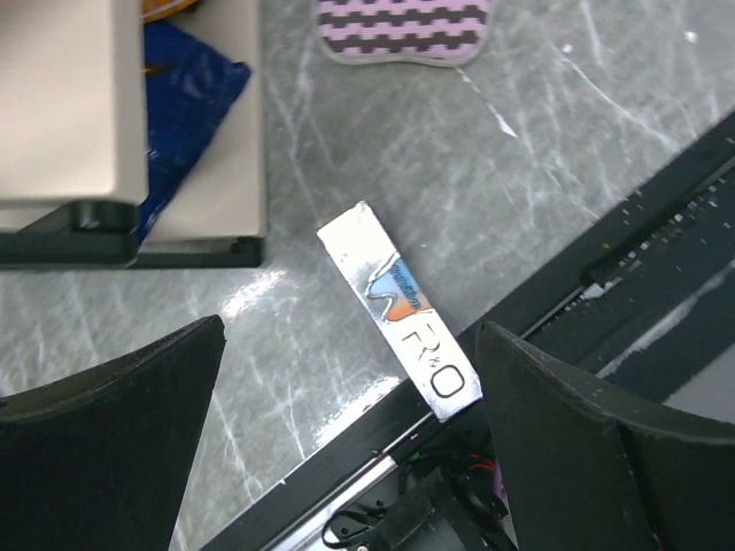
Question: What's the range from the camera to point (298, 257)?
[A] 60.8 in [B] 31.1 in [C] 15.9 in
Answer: [C]

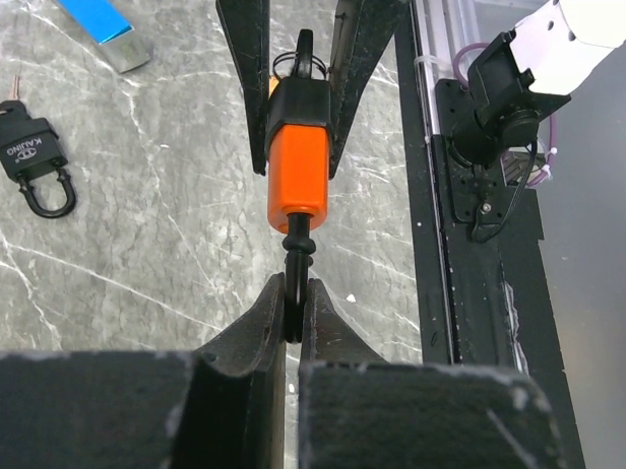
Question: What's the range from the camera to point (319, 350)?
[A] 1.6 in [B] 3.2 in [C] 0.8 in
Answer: [B]

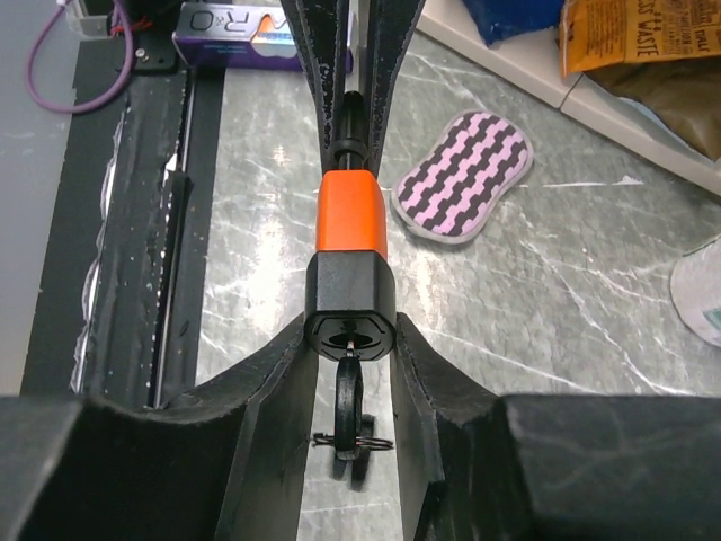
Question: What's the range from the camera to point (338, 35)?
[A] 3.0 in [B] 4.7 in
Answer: [B]

